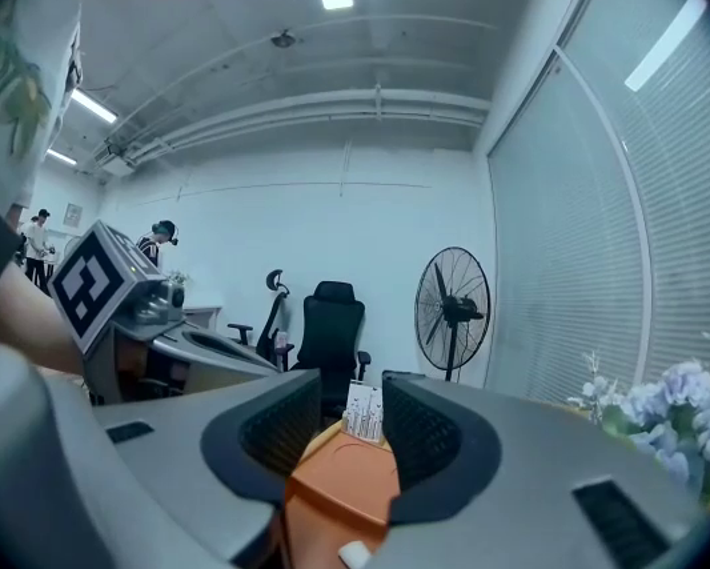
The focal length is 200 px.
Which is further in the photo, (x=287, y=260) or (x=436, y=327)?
(x=287, y=260)

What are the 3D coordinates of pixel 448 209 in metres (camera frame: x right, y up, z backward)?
(0.891, 0.700, -1.730)

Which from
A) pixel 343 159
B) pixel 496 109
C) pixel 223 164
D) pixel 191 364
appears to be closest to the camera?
pixel 191 364

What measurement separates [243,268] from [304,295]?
2.558 ft

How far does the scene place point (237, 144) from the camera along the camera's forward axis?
85.07 inches

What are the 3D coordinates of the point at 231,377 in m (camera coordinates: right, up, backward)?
(-0.088, -0.068, -0.124)

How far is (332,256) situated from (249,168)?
63.79 inches

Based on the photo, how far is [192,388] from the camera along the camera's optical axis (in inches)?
4.31

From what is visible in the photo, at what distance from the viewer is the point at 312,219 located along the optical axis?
1.904 m

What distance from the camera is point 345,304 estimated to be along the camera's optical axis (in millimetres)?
1708

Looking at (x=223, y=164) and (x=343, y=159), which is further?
(x=223, y=164)

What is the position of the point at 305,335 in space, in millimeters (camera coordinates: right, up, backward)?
(-423, -440, -1680)

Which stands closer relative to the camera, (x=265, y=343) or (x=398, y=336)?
(x=265, y=343)

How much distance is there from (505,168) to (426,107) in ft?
3.017

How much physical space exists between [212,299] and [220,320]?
0.887 feet

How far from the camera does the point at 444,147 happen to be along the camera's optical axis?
1.784m

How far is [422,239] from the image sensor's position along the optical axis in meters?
1.746

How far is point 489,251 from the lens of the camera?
57.84 inches

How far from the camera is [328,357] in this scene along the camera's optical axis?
162.5cm

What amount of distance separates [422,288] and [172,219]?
11.271ft

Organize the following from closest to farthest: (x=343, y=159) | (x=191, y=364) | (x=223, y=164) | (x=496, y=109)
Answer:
(x=191, y=364) < (x=496, y=109) < (x=343, y=159) < (x=223, y=164)

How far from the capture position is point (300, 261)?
74.41 inches

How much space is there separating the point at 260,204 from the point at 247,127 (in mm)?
911
